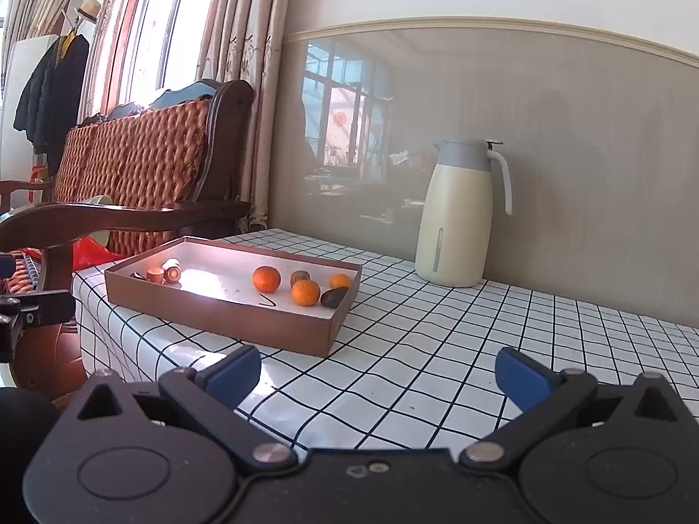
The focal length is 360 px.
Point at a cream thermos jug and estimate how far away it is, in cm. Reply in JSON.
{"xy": [454, 233], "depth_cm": 63.4}
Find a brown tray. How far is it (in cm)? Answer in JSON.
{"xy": [214, 277], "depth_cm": 54.9}
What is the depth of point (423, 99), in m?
0.755
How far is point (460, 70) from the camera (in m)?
0.703
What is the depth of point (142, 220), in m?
0.644
